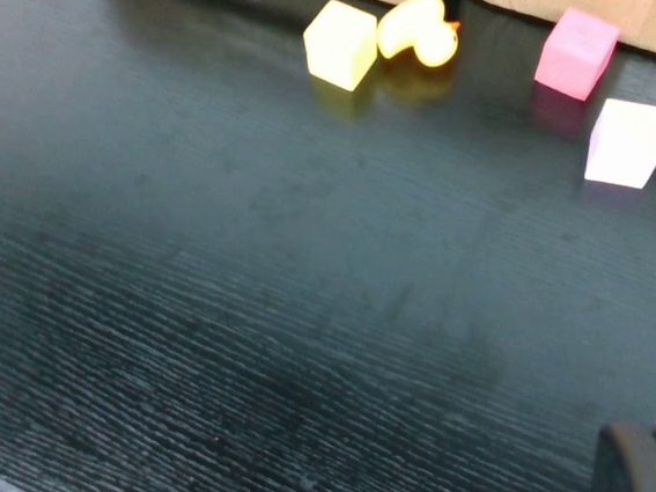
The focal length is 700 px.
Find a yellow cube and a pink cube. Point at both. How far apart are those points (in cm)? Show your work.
Yellow cube: at (340, 39), depth ≈ 47.5 cm
Pink cube: at (580, 45), depth ≈ 47.0 cm
Gap in the image plane ≈ 15.9 cm
Depth gap = 47.5 − 47.0 = 0.5 cm
Straight-line distance = √(gap in the image plane² + depth gap²) = √(15.9² + 0.5²) = 15.9 cm
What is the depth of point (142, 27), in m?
0.512
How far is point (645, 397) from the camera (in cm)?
39.7
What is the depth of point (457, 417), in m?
0.391
